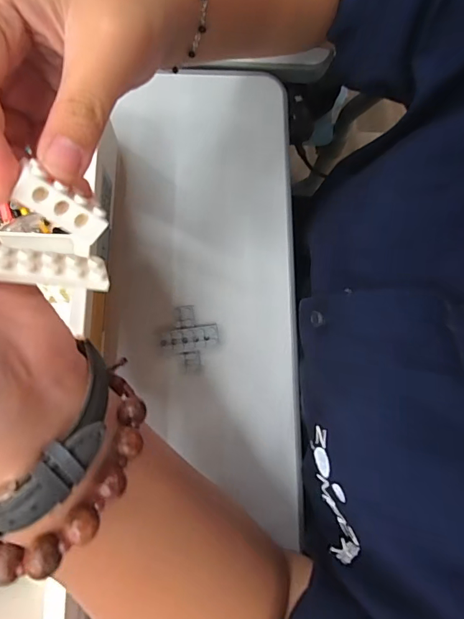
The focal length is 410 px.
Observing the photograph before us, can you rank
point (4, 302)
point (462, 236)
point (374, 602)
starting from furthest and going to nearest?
point (374, 602) → point (462, 236) → point (4, 302)

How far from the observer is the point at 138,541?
0.192m

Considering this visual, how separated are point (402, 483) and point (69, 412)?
13.6 centimetres

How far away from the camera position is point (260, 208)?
32.3cm

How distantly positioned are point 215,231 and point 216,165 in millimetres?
55

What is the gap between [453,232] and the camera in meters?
0.188

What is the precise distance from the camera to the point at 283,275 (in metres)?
0.323

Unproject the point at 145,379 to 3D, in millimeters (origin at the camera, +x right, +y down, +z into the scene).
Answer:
(-65, 43, 304)

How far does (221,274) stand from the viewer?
0.317m

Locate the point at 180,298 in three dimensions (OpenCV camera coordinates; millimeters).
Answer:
(-41, -15, 309)

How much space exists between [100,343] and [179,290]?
7.0cm

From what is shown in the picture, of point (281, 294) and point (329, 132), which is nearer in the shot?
point (281, 294)

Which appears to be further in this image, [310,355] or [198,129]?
[198,129]

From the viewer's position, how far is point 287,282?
32.3cm

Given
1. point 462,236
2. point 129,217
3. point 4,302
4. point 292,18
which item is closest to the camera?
point 4,302

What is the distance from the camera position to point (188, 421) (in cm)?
30.8

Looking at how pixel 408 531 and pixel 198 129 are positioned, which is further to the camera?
pixel 198 129

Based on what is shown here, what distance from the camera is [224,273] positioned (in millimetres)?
317

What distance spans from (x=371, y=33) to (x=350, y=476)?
0.854ft

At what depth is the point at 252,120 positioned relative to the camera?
0.320m

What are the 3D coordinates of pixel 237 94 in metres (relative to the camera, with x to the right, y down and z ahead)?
(0.003, -0.184, 0.314)

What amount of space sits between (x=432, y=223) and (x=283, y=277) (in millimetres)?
139

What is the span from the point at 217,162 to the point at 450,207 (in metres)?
0.185
